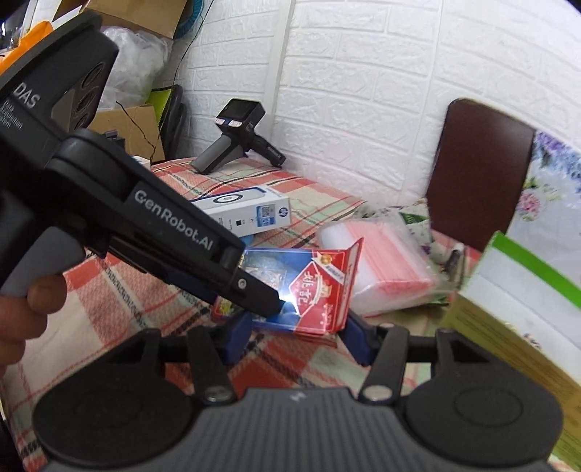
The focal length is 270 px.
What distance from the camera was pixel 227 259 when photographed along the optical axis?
89 mm

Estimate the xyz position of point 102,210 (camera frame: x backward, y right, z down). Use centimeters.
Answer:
(-6.2, -5.6, -1.2)

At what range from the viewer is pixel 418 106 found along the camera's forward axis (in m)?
0.41

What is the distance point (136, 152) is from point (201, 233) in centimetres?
60.7

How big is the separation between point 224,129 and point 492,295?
54.6 centimetres

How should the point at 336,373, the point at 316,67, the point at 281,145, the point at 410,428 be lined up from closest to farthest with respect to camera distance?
1. the point at 410,428
2. the point at 336,373
3. the point at 316,67
4. the point at 281,145

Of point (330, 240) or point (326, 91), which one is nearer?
point (330, 240)

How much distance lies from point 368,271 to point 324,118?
0.42 meters

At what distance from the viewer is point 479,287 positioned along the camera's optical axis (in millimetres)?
294

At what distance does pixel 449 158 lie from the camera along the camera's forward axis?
40.0 centimetres

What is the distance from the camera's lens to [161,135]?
64.3 centimetres

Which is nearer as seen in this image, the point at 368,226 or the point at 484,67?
the point at 368,226

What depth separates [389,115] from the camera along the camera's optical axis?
442 mm

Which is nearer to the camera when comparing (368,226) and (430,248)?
(368,226)

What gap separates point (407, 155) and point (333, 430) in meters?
0.50

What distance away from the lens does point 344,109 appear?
1.589 ft

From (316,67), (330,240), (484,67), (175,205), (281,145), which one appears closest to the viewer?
(175,205)

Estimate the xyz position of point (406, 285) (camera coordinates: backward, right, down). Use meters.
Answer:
(-0.201, 0.087, 0.028)

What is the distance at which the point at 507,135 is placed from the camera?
321mm

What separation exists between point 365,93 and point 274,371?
500 mm

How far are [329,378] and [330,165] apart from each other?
464 millimetres

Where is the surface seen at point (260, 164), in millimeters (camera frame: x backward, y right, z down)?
(-570, -81, -189)

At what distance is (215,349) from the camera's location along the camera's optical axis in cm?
7.5
